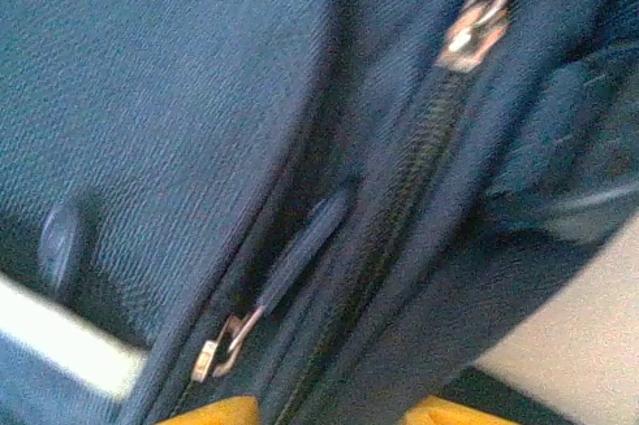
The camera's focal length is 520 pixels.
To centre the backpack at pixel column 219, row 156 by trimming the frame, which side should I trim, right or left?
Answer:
Right
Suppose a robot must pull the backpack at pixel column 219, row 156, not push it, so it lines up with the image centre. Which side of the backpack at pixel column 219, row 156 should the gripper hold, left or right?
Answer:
Right
